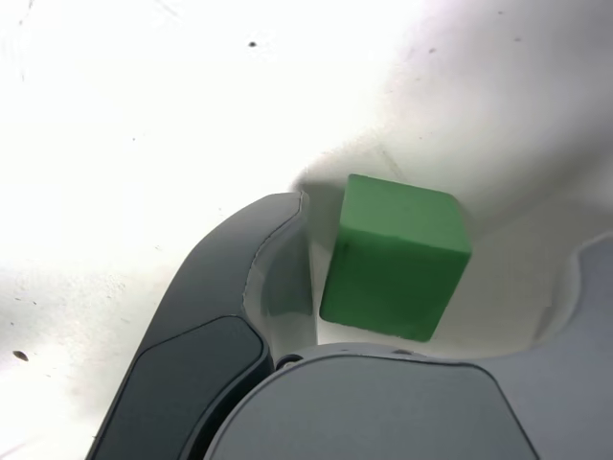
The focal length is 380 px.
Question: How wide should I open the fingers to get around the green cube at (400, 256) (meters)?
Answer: 0.039

